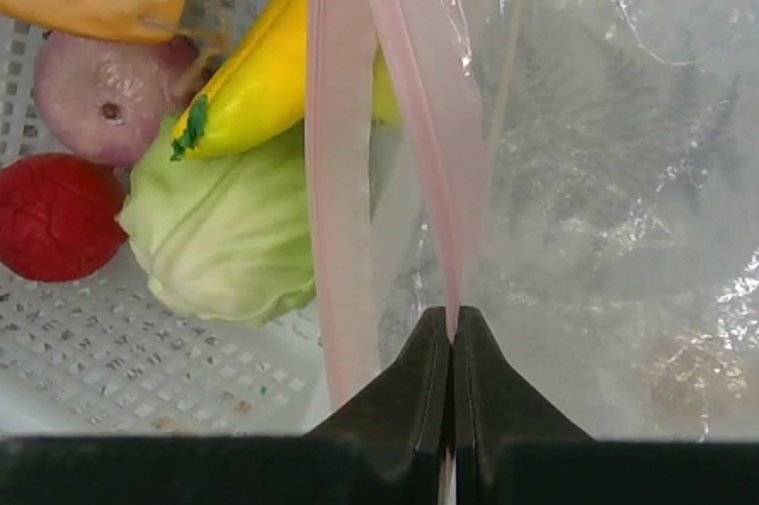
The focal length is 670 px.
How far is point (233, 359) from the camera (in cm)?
31.4
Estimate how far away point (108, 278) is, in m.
0.334
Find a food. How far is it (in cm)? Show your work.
Position in the image: (45, 211)
Opposite edges: (50, 153), (50, 281)
Span in pixels = 281 - 153 = 128 px
True span ~ 6.1 cm
Distance = focal length * true span / span in pixels = 670 * 6.1 / 128 = 31.9 cm
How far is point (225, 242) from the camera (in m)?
0.249
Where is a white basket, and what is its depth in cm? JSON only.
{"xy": [82, 356], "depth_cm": 29.1}
